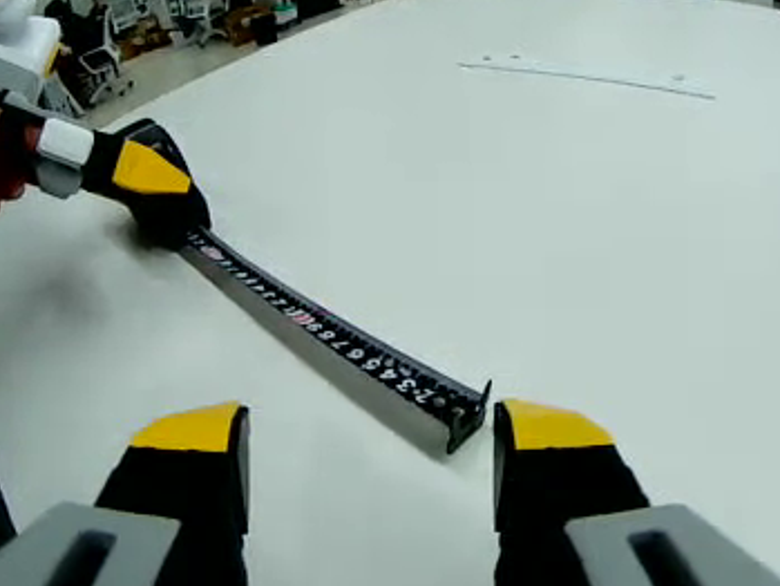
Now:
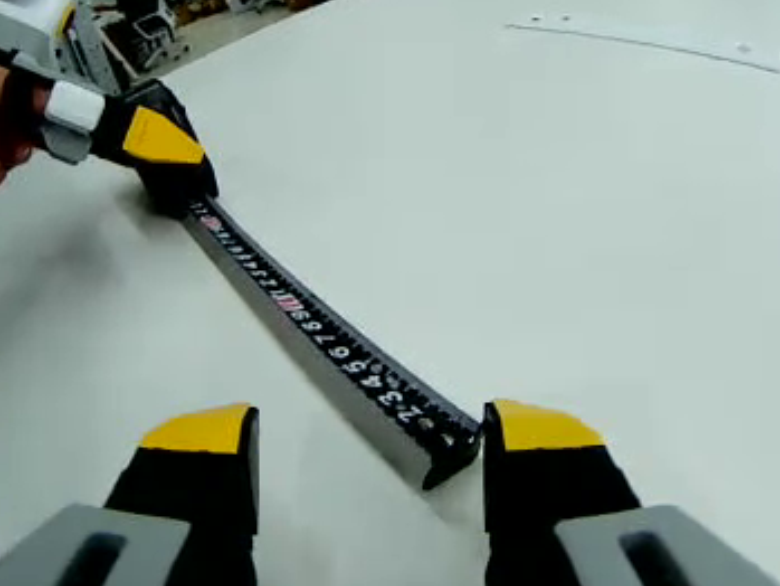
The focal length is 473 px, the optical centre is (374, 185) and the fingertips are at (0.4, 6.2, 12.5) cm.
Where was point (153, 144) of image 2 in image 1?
[142, 176]
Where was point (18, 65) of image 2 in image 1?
[10, 105]
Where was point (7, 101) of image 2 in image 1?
[0, 139]
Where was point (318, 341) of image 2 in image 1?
[335, 347]
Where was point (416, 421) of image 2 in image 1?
[431, 401]
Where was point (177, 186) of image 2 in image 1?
[169, 218]
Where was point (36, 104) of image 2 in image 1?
[28, 141]
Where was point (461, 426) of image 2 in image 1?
[468, 399]
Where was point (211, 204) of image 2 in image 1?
[207, 235]
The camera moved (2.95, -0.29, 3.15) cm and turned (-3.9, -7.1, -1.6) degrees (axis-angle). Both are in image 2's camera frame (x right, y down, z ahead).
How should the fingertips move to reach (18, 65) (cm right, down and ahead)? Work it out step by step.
Same point in image 1: (10, 105)
Lens distortion: too large to triangulate
Depth by eye ≈ 20.4 cm
Right of the camera ≈ -19.9 cm
Down from the camera ≈ -6.7 cm
Offset = (right, down, depth) - fingertips = (-19.9, -6.7, 20.4) - (0.4, 6.2, 12.5) = (-20.3, -12.9, 7.9) cm
Would the fingertips close on that exact spot? no
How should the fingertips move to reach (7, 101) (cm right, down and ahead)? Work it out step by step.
Same point in image 1: (0, 139)
Lens distortion: too large to triangulate
Depth by eye ≈ 21.6 cm
Right of the camera ≈ -21.8 cm
Down from the camera ≈ -5.0 cm
Offset = (right, down, depth) - fingertips = (-21.8, -5.0, 21.6) - (0.4, 6.2, 12.5) = (-22.2, -11.2, 9.1) cm
Would the fingertips close on that exact spot? no
